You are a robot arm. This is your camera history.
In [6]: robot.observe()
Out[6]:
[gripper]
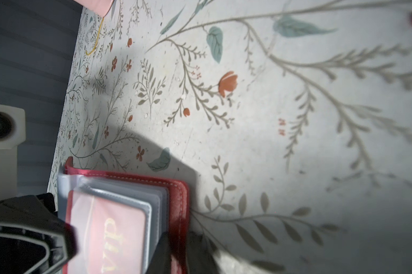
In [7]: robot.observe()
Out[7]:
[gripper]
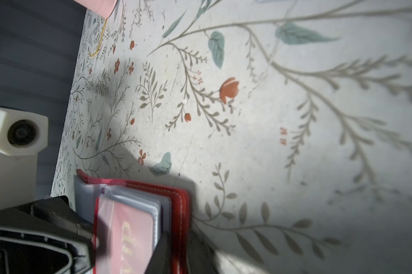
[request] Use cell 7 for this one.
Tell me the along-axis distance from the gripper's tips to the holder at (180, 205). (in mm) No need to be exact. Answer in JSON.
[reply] {"value_mm": 6}
